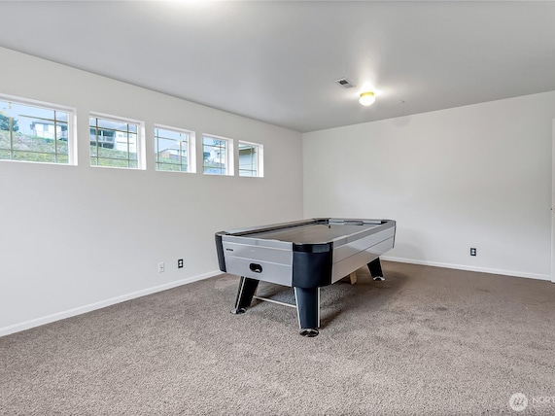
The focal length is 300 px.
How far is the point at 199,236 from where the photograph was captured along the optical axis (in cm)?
388

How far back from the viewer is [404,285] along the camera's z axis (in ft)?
11.2

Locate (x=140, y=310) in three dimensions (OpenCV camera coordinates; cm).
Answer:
(-128, 96, 285)

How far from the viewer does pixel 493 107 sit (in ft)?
12.3

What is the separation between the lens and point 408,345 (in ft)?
6.67

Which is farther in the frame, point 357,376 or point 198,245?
point 198,245

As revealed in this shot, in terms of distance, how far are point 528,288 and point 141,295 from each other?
4244mm

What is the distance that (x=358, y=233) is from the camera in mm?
2557

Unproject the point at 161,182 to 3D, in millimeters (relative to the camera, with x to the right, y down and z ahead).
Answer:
(-1327, -297, 3477)

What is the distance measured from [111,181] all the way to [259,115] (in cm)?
223

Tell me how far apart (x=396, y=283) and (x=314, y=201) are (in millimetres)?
2419

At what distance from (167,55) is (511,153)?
13.4 feet

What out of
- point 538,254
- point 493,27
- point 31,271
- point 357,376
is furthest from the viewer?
point 538,254

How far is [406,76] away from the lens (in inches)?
115

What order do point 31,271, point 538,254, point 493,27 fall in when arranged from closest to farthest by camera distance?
1. point 493,27
2. point 31,271
3. point 538,254

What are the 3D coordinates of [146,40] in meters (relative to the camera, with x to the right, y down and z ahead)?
(-0.99, -1.26, 2.28)

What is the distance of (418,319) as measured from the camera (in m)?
2.47

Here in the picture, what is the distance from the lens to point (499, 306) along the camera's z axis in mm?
2702

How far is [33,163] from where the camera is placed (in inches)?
101

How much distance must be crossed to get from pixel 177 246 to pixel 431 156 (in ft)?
12.2

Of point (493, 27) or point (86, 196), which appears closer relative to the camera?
point (493, 27)

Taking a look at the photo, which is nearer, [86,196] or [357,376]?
[357,376]

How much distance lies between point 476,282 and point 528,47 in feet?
8.14
